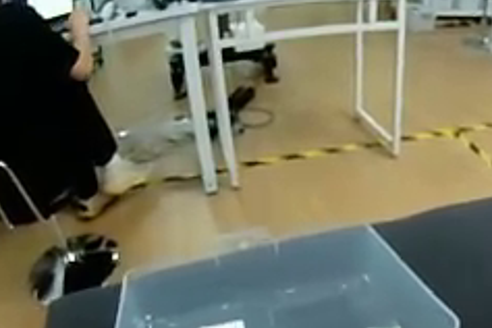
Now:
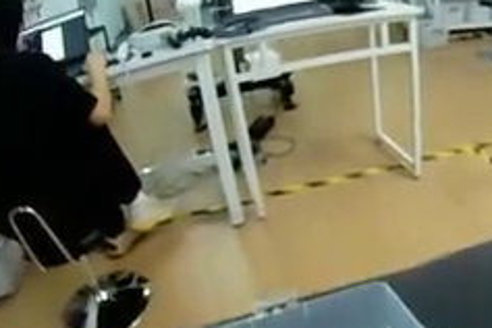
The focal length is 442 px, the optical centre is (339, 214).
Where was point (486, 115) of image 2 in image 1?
[468, 101]
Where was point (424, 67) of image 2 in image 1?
[409, 48]
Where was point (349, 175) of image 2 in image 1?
[326, 150]
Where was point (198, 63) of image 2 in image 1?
[182, 27]
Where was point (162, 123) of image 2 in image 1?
[143, 89]
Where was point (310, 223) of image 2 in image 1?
[284, 195]
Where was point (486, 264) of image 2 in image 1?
[472, 222]
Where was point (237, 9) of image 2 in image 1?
out of view
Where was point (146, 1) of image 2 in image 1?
out of view
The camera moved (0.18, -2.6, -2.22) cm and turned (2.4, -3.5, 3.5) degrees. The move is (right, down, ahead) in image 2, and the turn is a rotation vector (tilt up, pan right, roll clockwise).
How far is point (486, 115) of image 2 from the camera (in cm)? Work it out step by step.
In image 1: (468, 101)
Lens distortion: too large to triangulate
Estimated depth ≈ 251.2 cm
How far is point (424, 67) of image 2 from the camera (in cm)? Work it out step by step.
In image 1: (409, 48)
Lens distortion: too large to triangulate
Estimated depth ≈ 340.1 cm
